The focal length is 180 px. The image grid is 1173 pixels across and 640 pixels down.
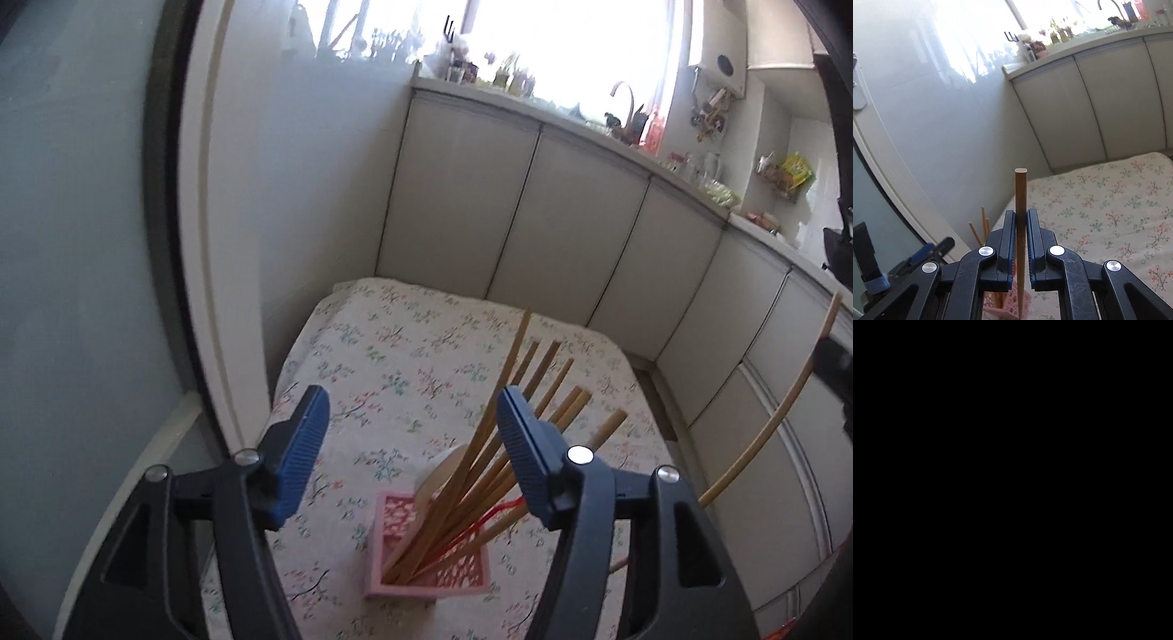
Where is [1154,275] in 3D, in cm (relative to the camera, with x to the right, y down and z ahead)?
(26.3, 21.7, 21.5)

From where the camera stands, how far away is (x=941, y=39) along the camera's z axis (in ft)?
2.059

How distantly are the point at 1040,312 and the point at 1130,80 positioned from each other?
98.7cm

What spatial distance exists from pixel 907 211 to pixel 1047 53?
1397 mm

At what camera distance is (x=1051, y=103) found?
97.7cm

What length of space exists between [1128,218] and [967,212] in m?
0.519

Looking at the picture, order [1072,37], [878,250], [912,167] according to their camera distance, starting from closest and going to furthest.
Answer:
[878,250]
[912,167]
[1072,37]

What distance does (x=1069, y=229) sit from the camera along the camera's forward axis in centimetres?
44.2

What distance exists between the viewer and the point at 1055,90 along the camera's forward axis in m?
0.924

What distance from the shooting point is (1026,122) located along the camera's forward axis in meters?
1.071

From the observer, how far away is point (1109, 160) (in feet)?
3.251

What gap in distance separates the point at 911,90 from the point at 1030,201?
0.563 meters

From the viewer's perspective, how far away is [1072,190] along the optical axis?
0.575 m

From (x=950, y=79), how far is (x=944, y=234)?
567 millimetres

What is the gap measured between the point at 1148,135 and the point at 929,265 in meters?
1.089

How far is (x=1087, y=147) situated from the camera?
3.341ft

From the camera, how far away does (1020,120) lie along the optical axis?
40.12 inches

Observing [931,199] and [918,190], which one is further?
[931,199]

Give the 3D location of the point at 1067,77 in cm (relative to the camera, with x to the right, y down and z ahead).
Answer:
(28.1, -43.0, 86.0)

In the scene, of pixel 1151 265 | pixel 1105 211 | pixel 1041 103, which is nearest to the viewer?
pixel 1151 265

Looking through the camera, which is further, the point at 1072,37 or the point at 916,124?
the point at 1072,37

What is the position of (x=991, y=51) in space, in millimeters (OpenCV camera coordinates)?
(-127, -610, 907)

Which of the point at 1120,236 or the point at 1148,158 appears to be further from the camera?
the point at 1148,158
